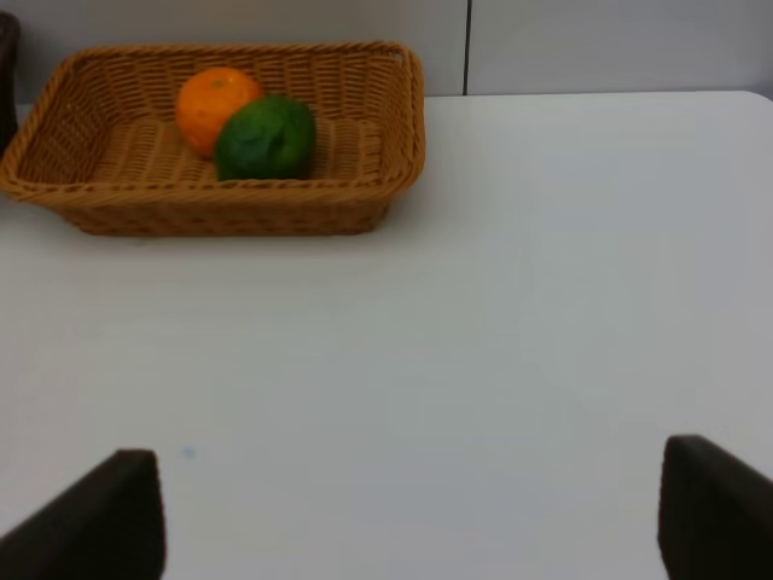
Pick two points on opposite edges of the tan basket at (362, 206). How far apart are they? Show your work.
Physical size ≈ 29.9 cm
Opposite edges: (10, 144), (424, 137)
Size in pixels = √((424 − 10)² + (144 − 137)²) = 414 px
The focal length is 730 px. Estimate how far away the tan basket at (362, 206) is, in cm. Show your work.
Depth = focal length × physical size / size in pixels = 730 × 29.9 / 414 = 52.7 cm
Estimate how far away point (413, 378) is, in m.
0.461
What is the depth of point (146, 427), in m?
0.442
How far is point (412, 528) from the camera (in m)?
0.393
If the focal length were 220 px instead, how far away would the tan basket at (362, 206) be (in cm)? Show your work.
Depth = focal length × physical size / size in pixels = 220 × 29.9 / 414 = 15.9 cm
